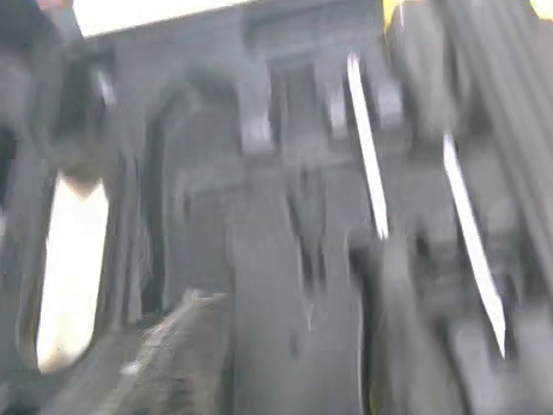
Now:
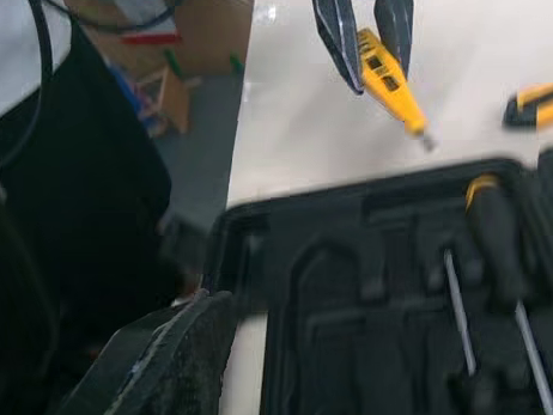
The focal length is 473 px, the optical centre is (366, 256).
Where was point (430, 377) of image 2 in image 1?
[328, 244]
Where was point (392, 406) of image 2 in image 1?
[276, 284]
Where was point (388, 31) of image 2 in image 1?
out of view
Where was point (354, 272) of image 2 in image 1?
[235, 118]
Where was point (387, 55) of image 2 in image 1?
out of view
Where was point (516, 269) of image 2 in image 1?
[444, 99]
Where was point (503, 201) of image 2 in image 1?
[429, 12]
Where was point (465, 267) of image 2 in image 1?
[377, 101]
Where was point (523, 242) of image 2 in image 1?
[455, 64]
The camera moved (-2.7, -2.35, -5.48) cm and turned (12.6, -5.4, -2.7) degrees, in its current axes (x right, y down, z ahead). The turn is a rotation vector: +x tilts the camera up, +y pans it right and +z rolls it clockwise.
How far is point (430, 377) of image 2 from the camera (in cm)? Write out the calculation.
In image 1: (328, 244)
Lens distortion: small
With the camera's turn undone = (328, 244) rotated by (-12.6, 5.4, 2.7) degrees = (371, 348)
Shift in x = 371 - 430 = -59 px
Pixels from centre = 371 - 366 = 5 px
Depth = (focal length · move right - pixels from centre · move ahead) / shift = (473 · (-2.7) - 5 · (-5.48)) / (-59) = (-1277.1 - (-27.4)) / (-59) = -1249.7 / (-59) = 21.2 cm
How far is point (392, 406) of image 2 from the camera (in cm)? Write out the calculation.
In image 1: (276, 284)
Lens distortion: small
With the camera's turn undone = (276, 284) rotated by (-12.6, 5.4, 2.7) degrees = (315, 387)
Shift in x = 315 - 392 = -77 px
Pixels from centre = 315 - 366 = -51 px
Depth = (focal length · move right - pixels from centre · move ahead) / shift = (473 · (-2.7) - (-51) · (-5.48)) / (-77) = (-1277.1 - 279.48) / (-77) = -1556.58 / (-77) = 20.2 cm
